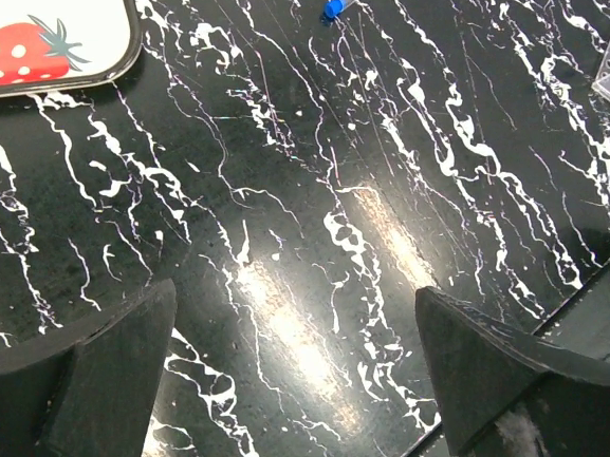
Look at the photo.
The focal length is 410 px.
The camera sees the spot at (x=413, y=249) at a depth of 368 mm.
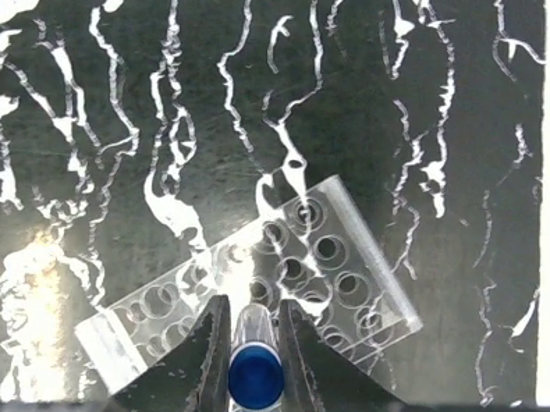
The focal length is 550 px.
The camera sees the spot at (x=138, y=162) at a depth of 271 mm.
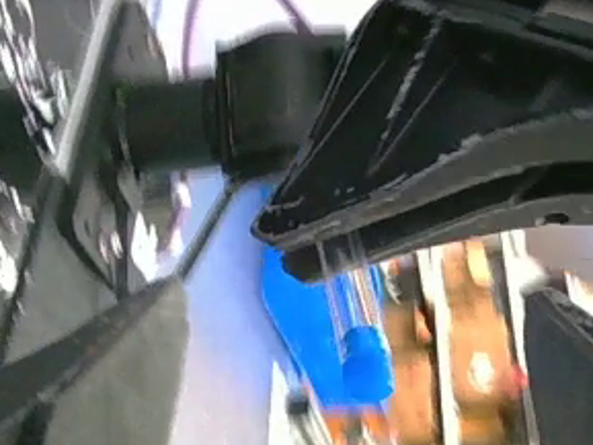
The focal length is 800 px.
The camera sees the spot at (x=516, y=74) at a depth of 204 mm.
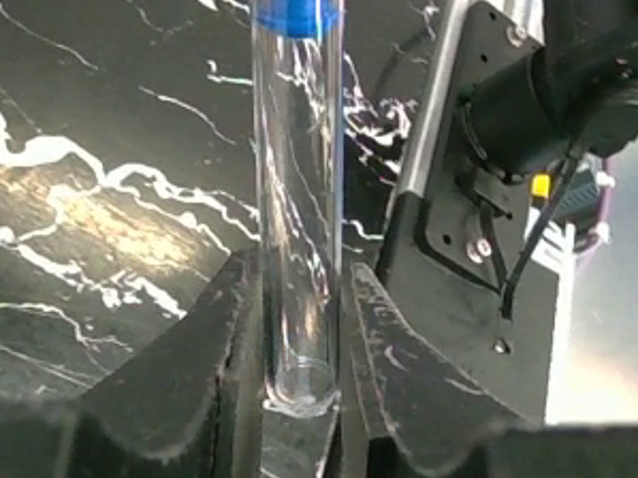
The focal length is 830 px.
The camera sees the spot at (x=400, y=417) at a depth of 82 mm.
